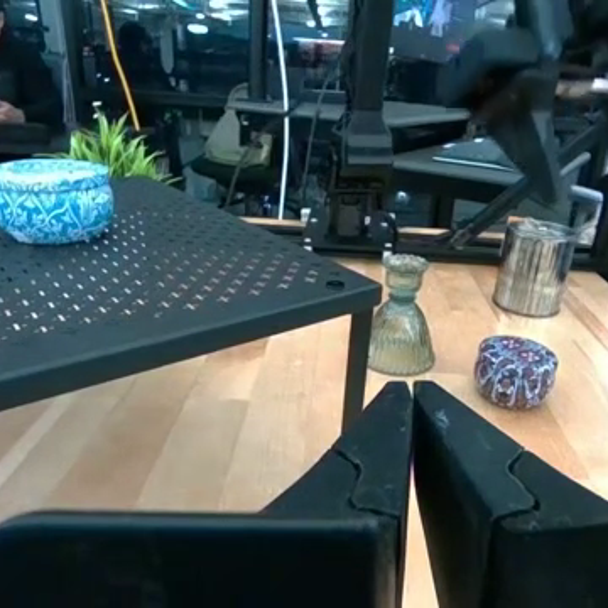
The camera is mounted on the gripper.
Which half of the photo would a careless crop have to discard to lose the blue patterned cup, right or left?
=> left
In photo terms, if a rope tied to the blue patterned cup is pulled leftwards, does the blue patterned cup move away from the centre or toward the centre?
=> away from the centre
To tow the purple patterned holder @ column 517, row 362 toward the nearer side edge of the picture, do you pull it right?
=> yes
